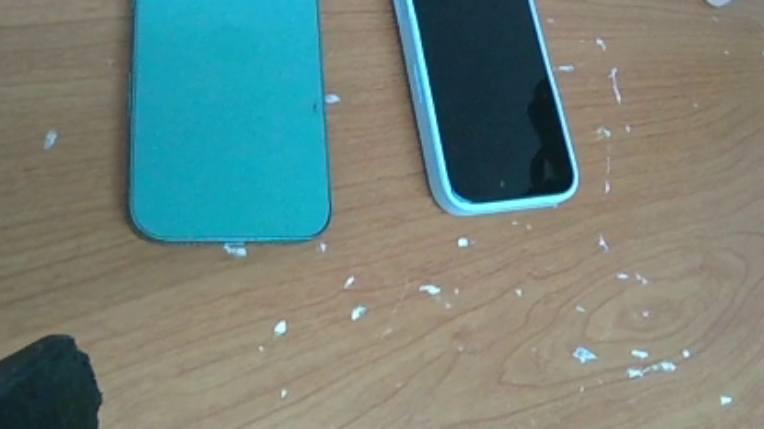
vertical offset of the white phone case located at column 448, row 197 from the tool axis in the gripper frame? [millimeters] 80 millimeters down
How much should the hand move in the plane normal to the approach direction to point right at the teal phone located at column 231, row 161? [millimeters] 70 millimeters to the left; 48 millimeters down
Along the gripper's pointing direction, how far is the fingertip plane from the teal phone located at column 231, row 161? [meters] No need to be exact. 0.15 meters
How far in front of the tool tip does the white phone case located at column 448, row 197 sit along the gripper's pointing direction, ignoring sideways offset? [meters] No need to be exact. 0.18 meters
